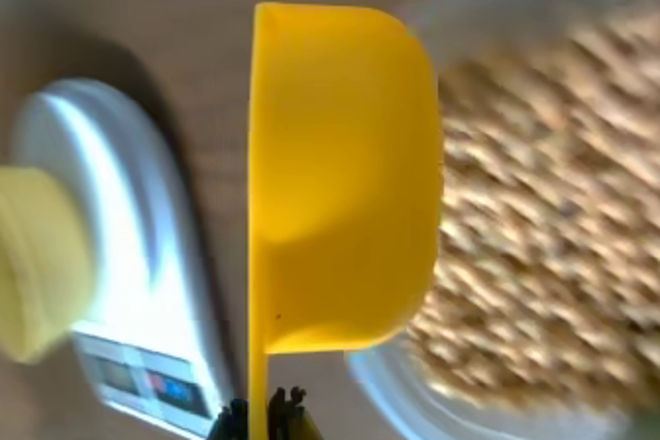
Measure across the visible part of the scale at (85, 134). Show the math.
True size ≈ 22.1 cm
Edges: (69, 80), (185, 437)
Size in pixels = √((185 - 69)² + (437 - 80)²) = 375 px
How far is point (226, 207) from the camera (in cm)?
32.4
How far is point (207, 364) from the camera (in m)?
0.342
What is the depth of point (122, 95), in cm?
34.8
